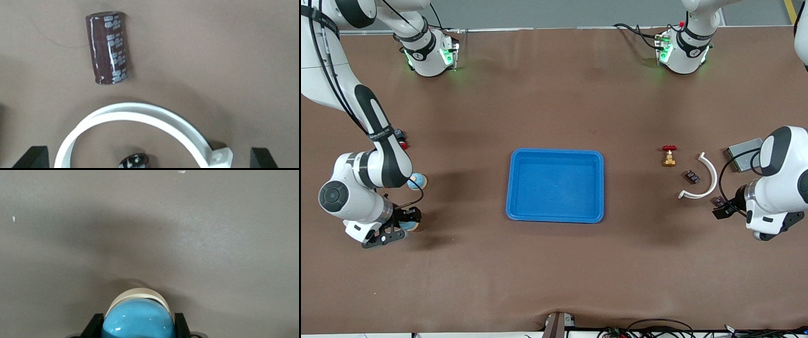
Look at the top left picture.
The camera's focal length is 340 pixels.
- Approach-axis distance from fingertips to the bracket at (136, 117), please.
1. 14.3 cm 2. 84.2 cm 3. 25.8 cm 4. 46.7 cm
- 1
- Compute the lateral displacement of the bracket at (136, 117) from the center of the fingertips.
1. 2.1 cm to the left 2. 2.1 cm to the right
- 1
